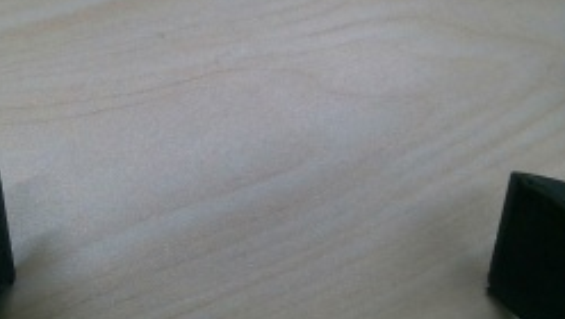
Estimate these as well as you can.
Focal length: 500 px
What is the distance between the camera and point (28, 60)? Use millimetres.
112
Give the 3D distance separating point (169, 35) and point (251, 197). Use millimetres.
47
Please compare point (552, 105) and point (108, 190) and say which is nearer to the camera.
point (108, 190)
distance camera point (251, 197)
Use millimetres.
104
How far is point (392, 140) from me, looking through this camera? Use millimetres.
114
